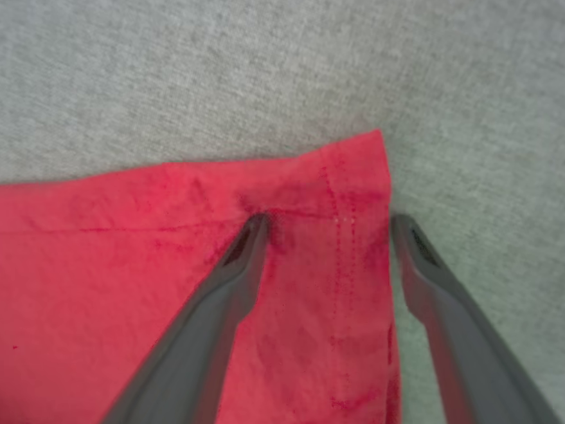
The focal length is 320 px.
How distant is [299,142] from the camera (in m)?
0.090

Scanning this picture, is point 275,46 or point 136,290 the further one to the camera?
point 136,290

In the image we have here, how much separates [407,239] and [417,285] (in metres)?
0.013

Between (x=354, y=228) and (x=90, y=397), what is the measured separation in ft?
0.405

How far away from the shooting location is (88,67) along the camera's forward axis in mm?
95

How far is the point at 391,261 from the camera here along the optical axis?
9.9cm

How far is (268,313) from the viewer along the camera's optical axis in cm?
11.1

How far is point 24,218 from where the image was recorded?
113mm

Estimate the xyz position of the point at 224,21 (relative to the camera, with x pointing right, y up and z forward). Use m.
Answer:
(-0.016, 0.052, 0.086)

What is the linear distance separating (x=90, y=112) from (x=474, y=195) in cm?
11.6

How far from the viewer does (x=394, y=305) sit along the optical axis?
102 millimetres

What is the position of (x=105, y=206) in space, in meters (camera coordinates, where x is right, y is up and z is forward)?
(-0.055, 0.002, 0.106)

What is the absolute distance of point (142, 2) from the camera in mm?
88

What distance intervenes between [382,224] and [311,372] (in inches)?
2.36

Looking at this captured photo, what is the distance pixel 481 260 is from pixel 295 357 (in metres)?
0.071

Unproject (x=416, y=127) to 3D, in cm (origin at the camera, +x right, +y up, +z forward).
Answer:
(3.8, 2.4, 8.4)

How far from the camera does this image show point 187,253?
108 millimetres

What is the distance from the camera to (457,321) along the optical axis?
0.209 feet

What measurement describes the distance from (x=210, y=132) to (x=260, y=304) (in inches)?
2.32

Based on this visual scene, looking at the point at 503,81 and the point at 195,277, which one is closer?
the point at 503,81
